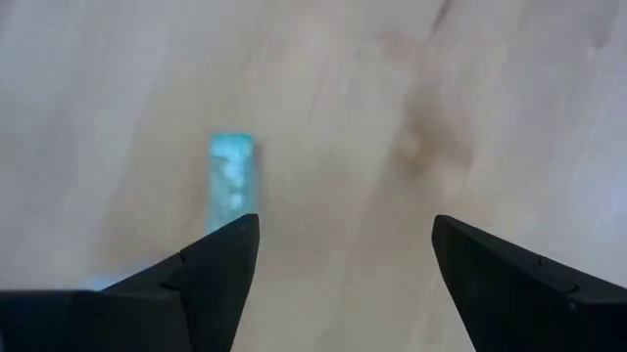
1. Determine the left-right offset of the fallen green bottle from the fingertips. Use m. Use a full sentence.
Taken left-right from the claw, the fallen green bottle is located 0.058 m to the left.
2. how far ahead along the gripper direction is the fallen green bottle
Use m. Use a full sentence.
To be level with the fallen green bottle, the gripper must still advance 0.072 m.
